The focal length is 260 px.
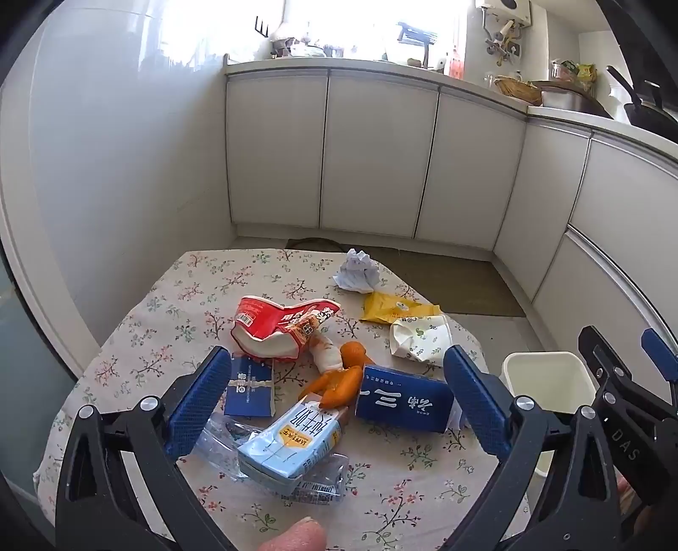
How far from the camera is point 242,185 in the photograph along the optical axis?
919 millimetres

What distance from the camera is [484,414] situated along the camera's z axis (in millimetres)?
62

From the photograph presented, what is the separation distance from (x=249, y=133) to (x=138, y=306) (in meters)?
0.739

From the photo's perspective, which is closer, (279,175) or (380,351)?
(380,351)

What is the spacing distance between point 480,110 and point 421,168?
33.2cm

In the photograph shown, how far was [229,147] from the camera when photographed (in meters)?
0.833

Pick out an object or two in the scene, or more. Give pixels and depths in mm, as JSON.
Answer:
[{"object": "table", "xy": [178, 314], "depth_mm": 329}]

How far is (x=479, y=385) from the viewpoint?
70 millimetres

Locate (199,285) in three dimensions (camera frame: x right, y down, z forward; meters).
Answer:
(-0.229, 0.013, 0.389)

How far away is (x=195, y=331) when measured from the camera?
0.310m

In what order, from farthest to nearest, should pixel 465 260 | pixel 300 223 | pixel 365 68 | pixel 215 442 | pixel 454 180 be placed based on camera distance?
pixel 465 260 → pixel 300 223 → pixel 454 180 → pixel 365 68 → pixel 215 442

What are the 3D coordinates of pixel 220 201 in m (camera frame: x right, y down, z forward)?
(-0.485, -0.310, 0.968)

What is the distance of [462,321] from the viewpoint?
78.6 cm

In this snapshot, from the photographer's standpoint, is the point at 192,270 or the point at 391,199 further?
the point at 391,199

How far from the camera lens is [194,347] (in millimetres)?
289

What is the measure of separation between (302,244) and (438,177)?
1.948ft

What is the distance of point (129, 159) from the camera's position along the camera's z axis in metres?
0.446

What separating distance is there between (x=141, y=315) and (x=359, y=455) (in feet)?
1.175
